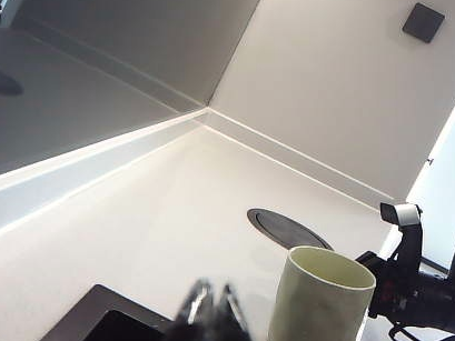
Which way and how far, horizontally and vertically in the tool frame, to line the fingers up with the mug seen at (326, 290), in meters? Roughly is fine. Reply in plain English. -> In the end effector's frame, pointing the fingers straight at the mug seen at (326, 290) calls for a shift of 0.06 m right and 0.29 m down.
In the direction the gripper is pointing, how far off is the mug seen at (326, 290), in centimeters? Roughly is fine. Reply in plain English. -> Along the tool axis, the mug seen at (326, 290) sits beyond the tool tip by 25 cm.
